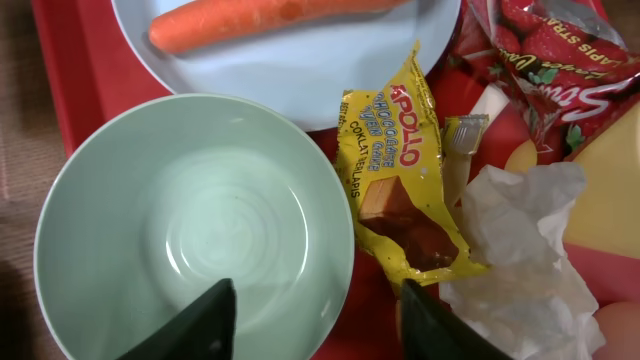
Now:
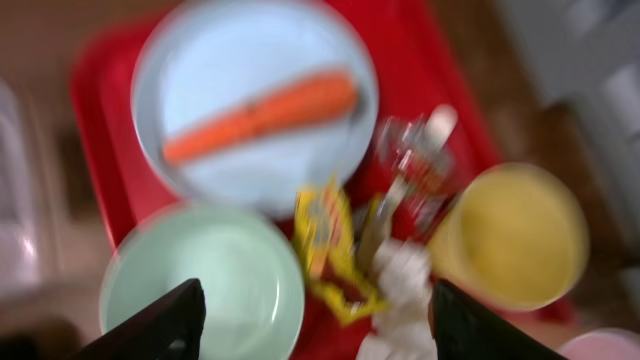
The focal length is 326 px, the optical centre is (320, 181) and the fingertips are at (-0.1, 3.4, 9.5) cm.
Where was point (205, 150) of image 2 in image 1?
[212, 35]
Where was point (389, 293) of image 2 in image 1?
[488, 249]
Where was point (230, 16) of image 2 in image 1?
out of view
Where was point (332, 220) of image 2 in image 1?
[405, 126]
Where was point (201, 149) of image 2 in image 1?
[206, 32]
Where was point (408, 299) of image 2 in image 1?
[525, 259]
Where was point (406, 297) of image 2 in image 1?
[522, 255]
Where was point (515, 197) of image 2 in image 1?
out of view
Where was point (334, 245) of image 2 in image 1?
[408, 165]
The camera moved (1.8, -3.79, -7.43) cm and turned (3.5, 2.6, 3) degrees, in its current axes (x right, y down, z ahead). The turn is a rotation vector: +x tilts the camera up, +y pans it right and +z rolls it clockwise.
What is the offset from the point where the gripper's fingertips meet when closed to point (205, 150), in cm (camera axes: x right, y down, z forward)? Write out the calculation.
Match in image 1: (212, 35)
Lens distortion: small
Without the rotation = (212, 35) rotated by (-3.5, -2.6, -3) degrees = (191, 62)
Parallax in y = 62 - 150 = -88 px
Pixels from centre = 62 - 181 = -119 px
Depth = (focal length * move down - pixels from centre * move ahead) / parallax = (326 * (-3.79) - (-119) * (-7.43)) / (-88) = (-1235.54 - 884.17) / (-88) = -2119.71 / (-88) = 24.1 cm
Right of the camera = (x - centre x) * depth / focal length = (205 - 320) * 24.1 / 326 = -8.5 cm
Down from the camera = (y - centre y) * depth / focal length = (150 - 181) * 24.1 / 326 = -2.3 cm
From the fingertips = (right, down, depth) - fingertips = (-8.5, -2.3, 24.1) - (-0.1, 3.4, 9.5) = (-8.4, -5.7, 14.6) cm
Between the fingers? no
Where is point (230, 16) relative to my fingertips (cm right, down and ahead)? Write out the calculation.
Match in image 1: out of view, so can't triangulate
Depth by eye ~ 26.2 cm
Right of the camera ~ -7.3 cm
Down from the camera ~ -13.4 cm
From the fingertips = (right, down, depth) - fingertips = (-7.3, -13.4, 26.2) - (-0.1, 3.4, 9.5) = (-7.2, -16.8, 16.7) cm
Between the fingers? no
